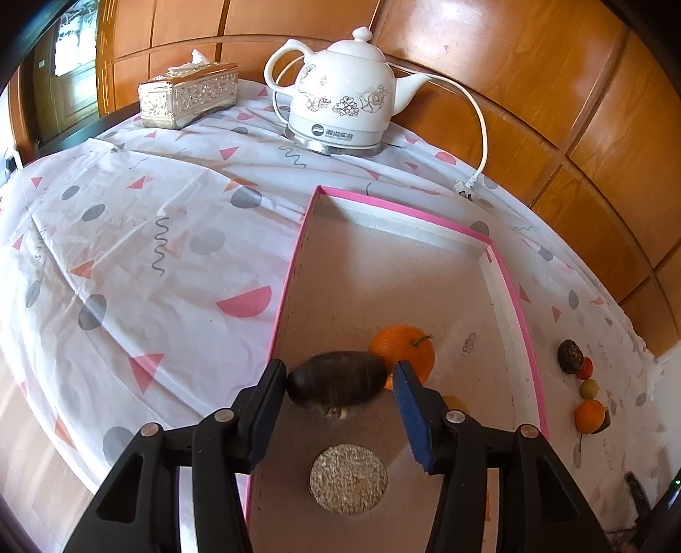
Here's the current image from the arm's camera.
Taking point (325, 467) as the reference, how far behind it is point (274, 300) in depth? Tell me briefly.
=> Close to 0.076 m.
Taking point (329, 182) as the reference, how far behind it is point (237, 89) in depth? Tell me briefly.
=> Close to 0.108 m.
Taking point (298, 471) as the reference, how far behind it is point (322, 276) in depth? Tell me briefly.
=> Close to 0.076 m.
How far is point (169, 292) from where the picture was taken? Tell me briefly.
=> It's about 0.156 m away.
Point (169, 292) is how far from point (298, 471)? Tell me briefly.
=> ~0.142 m
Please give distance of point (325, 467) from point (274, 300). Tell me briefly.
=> Best guess: 0.111 m.
